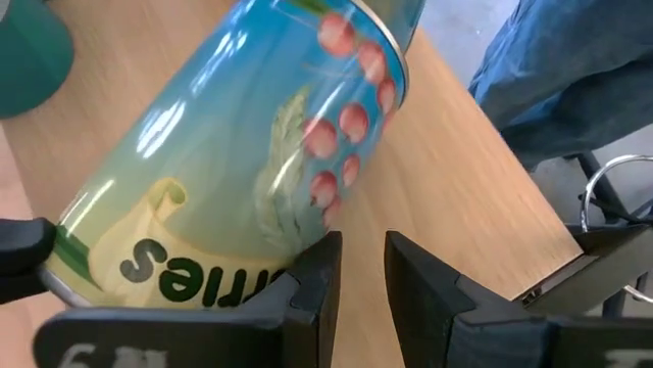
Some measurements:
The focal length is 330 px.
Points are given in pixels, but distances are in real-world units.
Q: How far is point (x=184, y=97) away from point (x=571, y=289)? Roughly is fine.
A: In the real scene, point (x=184, y=97) and point (x=571, y=289) are separated by 13 cm, point to point.
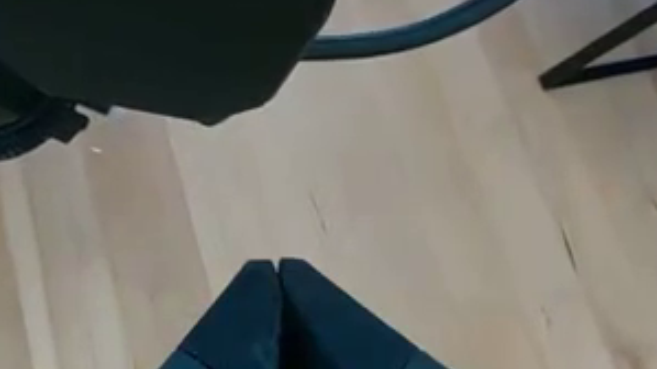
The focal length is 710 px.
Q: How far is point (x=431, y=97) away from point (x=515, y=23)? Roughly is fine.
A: In the real scene, point (x=431, y=97) and point (x=515, y=23) are separated by 10 cm, point to point.
